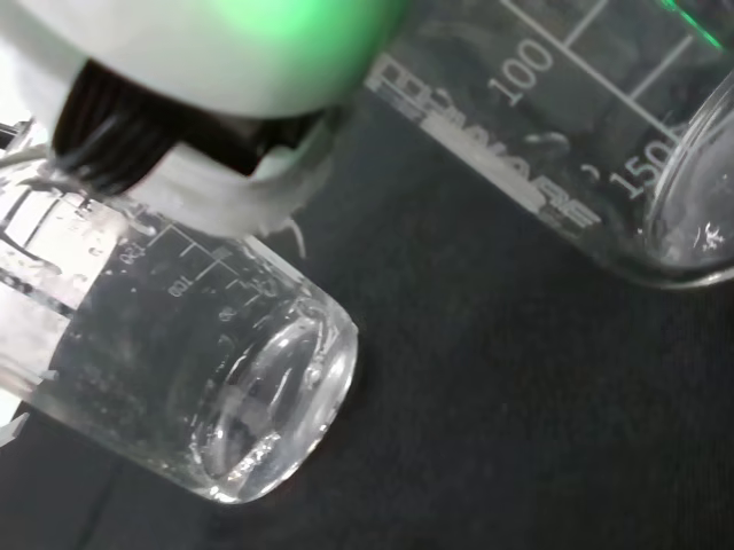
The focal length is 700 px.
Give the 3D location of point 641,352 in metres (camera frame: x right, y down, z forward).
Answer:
(0.048, 0.013, 0.124)

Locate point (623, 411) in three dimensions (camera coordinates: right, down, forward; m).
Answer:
(0.043, 0.023, 0.119)

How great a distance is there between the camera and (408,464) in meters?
0.149

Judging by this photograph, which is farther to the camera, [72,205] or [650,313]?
[72,205]

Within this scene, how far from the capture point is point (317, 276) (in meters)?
0.244

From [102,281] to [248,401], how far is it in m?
0.046

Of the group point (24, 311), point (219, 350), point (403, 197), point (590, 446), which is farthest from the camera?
point (403, 197)

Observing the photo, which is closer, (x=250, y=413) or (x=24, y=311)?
(x=24, y=311)

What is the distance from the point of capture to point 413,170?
0.790 ft

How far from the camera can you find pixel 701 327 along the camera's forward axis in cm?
11.8

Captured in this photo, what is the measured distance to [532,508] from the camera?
12.0 centimetres

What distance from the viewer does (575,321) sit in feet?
0.459

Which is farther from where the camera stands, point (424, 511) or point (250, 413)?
point (250, 413)

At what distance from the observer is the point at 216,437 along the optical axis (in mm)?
173

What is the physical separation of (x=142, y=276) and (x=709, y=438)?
11.8 cm

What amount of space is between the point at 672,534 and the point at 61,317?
12.4cm

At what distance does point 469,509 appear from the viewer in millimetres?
130

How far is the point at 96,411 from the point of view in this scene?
16.1cm

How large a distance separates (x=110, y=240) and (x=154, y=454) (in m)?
0.053

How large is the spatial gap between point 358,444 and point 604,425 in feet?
0.214

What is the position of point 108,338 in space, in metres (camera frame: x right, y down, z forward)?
(-0.058, 0.014, 0.157)

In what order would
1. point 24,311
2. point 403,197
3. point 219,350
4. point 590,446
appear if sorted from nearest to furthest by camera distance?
point 590,446 → point 24,311 → point 219,350 → point 403,197
